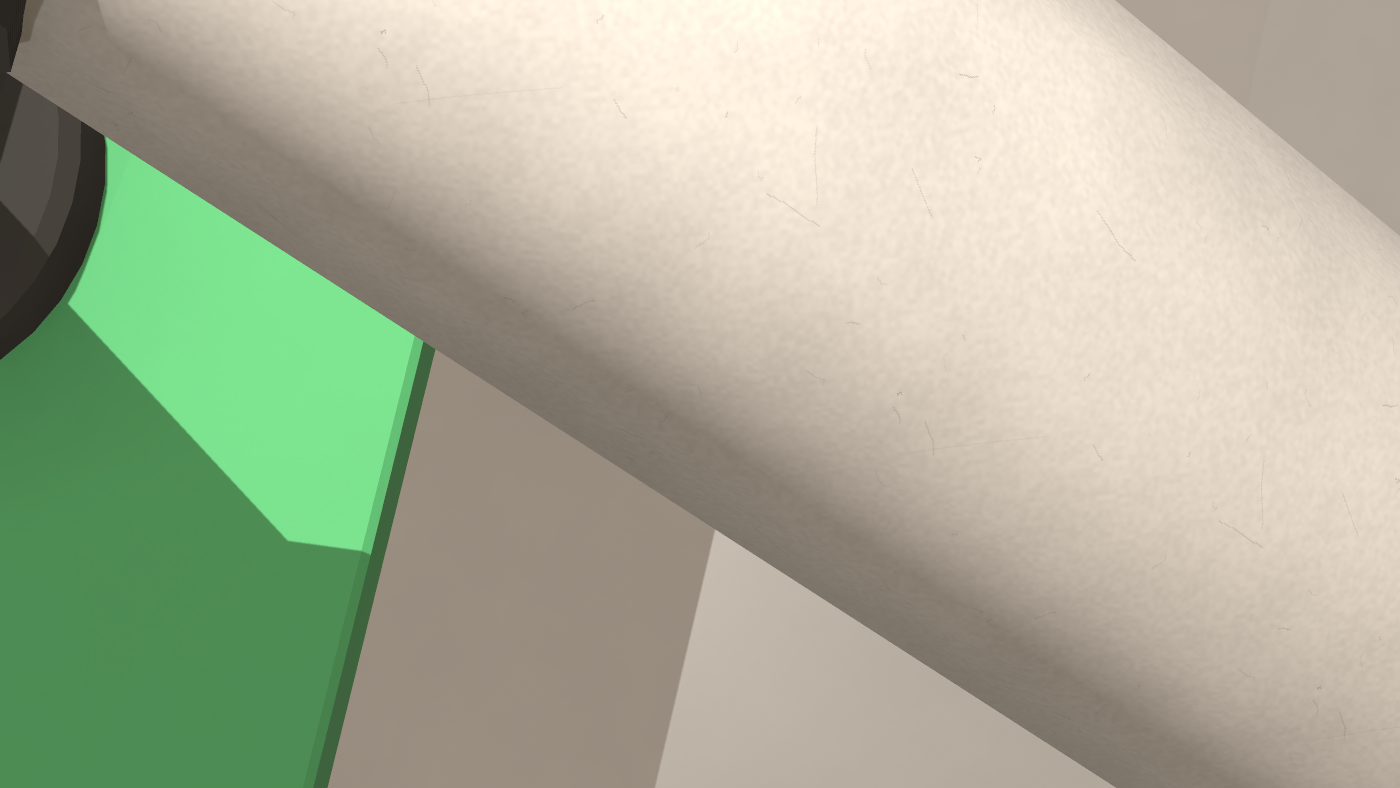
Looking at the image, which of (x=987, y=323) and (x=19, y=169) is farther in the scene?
(x=19, y=169)

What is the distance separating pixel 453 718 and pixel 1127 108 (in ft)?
4.274

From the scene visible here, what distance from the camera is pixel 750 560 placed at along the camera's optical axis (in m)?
1.558

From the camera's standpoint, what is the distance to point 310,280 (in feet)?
2.252

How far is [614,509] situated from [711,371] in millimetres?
1304

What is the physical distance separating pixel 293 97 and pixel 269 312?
0.451m

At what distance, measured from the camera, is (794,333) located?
257 mm

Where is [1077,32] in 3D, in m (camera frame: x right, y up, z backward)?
(0.033, 0.032, -0.269)

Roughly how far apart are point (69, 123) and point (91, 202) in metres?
0.024

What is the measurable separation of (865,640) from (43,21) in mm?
1333

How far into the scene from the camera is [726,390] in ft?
0.857

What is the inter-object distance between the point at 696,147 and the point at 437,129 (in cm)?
2.1

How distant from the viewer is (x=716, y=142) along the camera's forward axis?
0.246 meters

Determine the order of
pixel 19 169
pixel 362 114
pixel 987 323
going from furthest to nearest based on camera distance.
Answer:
pixel 19 169
pixel 987 323
pixel 362 114

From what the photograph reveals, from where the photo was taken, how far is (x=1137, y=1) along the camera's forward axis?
1593 millimetres

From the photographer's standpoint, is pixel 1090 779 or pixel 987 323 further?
pixel 1090 779

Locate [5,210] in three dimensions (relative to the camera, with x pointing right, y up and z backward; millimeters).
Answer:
(-148, 39, -653)

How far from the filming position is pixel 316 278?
0.686m

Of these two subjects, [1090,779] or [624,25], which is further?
[1090,779]

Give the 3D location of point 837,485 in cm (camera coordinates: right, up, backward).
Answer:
(1.2, -0.8, -27.0)

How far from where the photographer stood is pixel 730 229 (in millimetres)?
251

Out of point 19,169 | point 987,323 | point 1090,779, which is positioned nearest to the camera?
point 987,323

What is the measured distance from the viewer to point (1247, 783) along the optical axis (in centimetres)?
29.9
